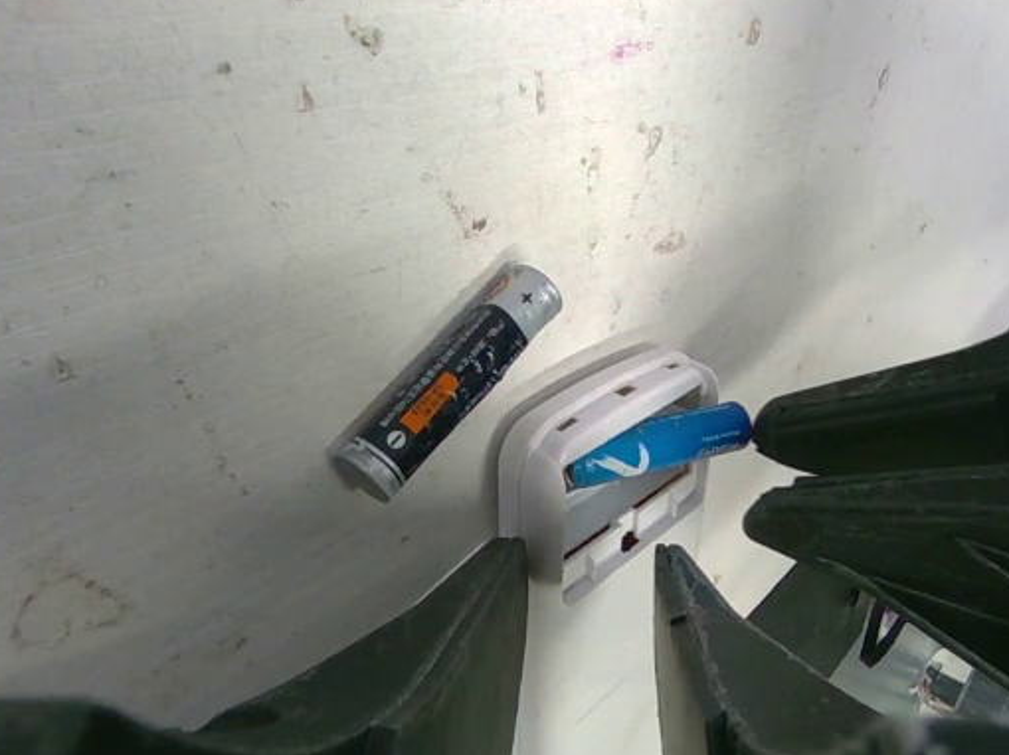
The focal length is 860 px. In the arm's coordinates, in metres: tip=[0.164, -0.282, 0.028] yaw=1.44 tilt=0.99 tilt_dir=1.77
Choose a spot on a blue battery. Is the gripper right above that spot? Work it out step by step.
Blue battery: at (673, 439)
Where the gripper would land: (560, 542)
Gap right in the picture: about 0.028 m
Gap up in the picture: about 0.010 m
Picture right, in the arm's axes = (cos(yaw), sin(yaw)) = (cos(1.44), sin(1.44)) = (0.130, 0.991)
Picture up, in the arm's axes = (-sin(yaw), cos(yaw)) = (-0.991, 0.130)
Move = gap right * picture right + gap up * picture up = 0.028 * (0.130, 0.991) + 0.010 * (-0.991, 0.130) = (-0.006, 0.029) m
New position = tip + move = (0.164, -0.282) + (-0.006, 0.029) = (0.158, -0.253) m
Distance to move = sqrt((-0.006)^2 + 0.029^2) = 0.030 m
Lined up (within 0.02 m)? 0.030 >= 0.02, so no
